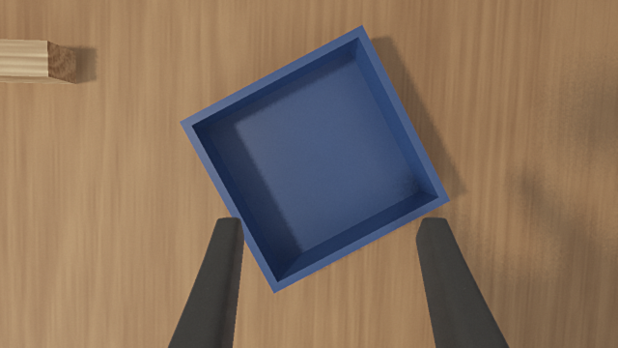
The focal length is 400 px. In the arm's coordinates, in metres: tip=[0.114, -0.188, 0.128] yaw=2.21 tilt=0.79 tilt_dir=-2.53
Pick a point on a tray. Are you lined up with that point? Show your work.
Tray: pixel (316, 159)
Where the gripper would land if lowered straight down: (312, 182)
Gap right in the picture ~ 0.003 m
Gap up in the picture ~ 0.015 m
Picture right, in the arm's axes = (cos(yaw), sin(yaw)) = (cos(2.21), sin(2.21)) = (-0.597, 0.803)
Picture up, in the arm's axes = (-sin(yaw), cos(yaw)) = (-0.803, -0.597)
Move = gap right * picture right + gap up * picture up = 0.003 * (-0.597, 0.803) + 0.015 * (-0.803, -0.597) = (-0.014, -0.007) m
Target = tip + move = (0.114, -0.188) + (-0.014, -0.007) = (0.100, -0.195) m
Length of the move = sqrt((-0.014)**2 + (-0.007)**2) = 0.016 m
Lined up (within 0.02 m)? 0.016 < 0.02, so yes
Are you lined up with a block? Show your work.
Block: pixel (36, 62)
Where the gripper would land if lowered straight down: (312, 182)
Gap right in the picture ~ -0.159 m
Gap up in the picture ~ 0.072 m
Picture right, in the arm's axes = (cos(yaw), sin(yaw)) = (cos(2.21), sin(2.21)) = (-0.597, 0.803)
Picture up, in the arm's axes = (-sin(yaw), cos(yaw)) = (-0.803, -0.597)
Move = gap right * picture right + gap up * picture up = -0.159 * (-0.597, 0.803) + 0.072 * (-0.803, -0.597) = (0.037, -0.171) m
Target = tip + move = (0.114, -0.188) + (0.037, -0.171) = (0.151, -0.359) m
Length of the move = sqrt(0.037**2 + (-0.171)**2) = 0.175 m
Lined up (within 0.02 m)? 0.175 >= 0.02, so no
